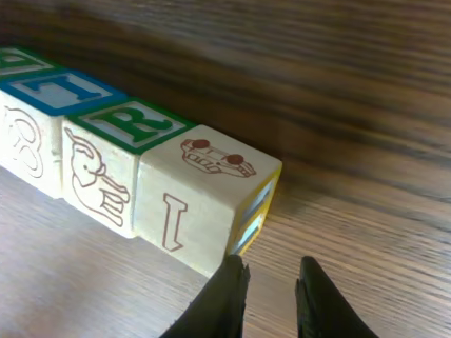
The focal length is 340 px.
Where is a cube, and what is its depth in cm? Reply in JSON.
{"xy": [45, 96], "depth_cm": 10.3}
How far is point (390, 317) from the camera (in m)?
0.112
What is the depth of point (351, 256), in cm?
11.0
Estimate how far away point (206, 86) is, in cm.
11.1
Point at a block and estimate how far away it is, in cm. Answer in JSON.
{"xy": [207, 176], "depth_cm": 8.8}
